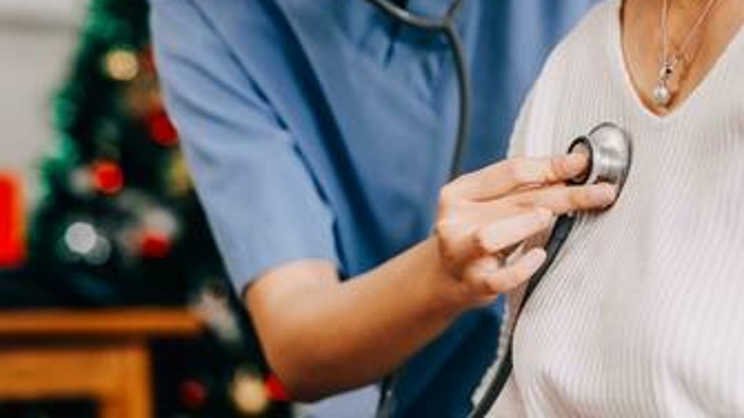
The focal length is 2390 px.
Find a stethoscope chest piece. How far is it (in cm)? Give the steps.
Position in the image: (605, 154)
Opposite edges: (602, 181), (605, 123)
Apparent span = sqrt((605 - 602)^2 + (181 - 123)^2) = 58 px
Real span: about 4.2 cm
Depth = focal length * real span / apparent span = 2390 * 4.2 / 58 = 173.1 cm
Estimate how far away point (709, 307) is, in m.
1.58
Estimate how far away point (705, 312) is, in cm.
158.2
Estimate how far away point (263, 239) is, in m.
2.21
